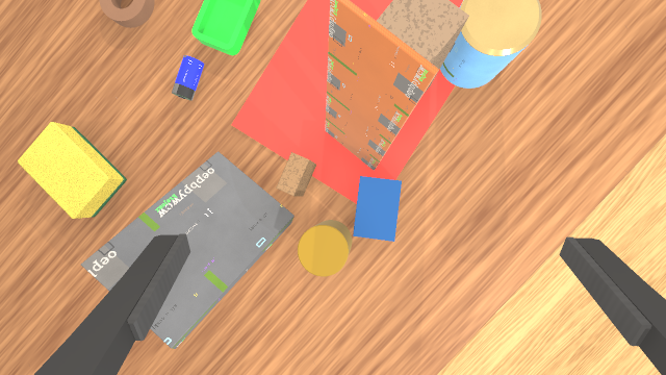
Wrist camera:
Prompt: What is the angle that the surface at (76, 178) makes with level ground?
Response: 0°

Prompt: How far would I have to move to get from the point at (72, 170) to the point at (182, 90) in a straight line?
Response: 6.7 inches

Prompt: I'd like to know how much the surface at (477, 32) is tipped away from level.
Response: 1°

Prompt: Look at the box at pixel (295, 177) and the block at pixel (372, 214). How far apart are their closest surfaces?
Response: 2.3 inches

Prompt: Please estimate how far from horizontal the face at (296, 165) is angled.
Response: 0°

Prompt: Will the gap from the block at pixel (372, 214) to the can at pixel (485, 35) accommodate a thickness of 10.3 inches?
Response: no

